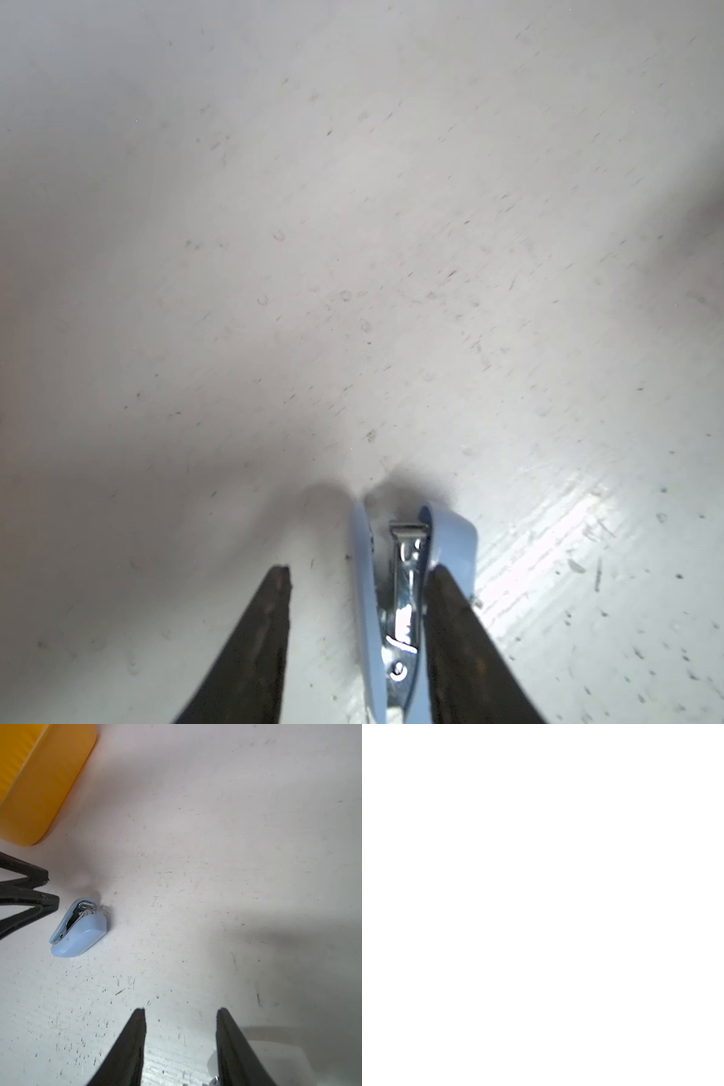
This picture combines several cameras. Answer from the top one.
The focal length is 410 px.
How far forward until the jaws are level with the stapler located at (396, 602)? Around 0.9 in to go.
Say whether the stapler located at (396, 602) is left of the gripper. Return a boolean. False
